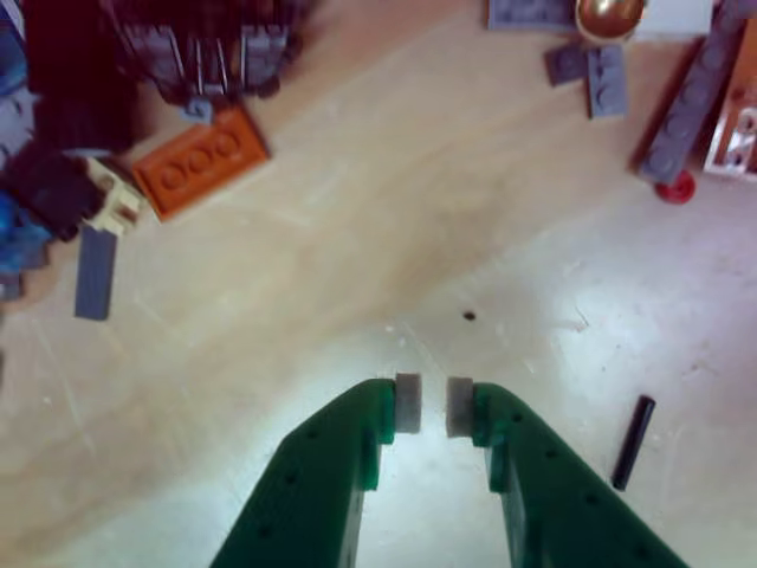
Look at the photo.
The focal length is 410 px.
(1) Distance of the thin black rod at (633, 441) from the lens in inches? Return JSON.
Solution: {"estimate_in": 7.2}
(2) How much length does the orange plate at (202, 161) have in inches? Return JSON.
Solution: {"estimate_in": 2.3}
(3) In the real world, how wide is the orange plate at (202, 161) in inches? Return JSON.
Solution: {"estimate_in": 1.1}
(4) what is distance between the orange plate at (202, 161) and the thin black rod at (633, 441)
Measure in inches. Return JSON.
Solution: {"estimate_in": 9.0}
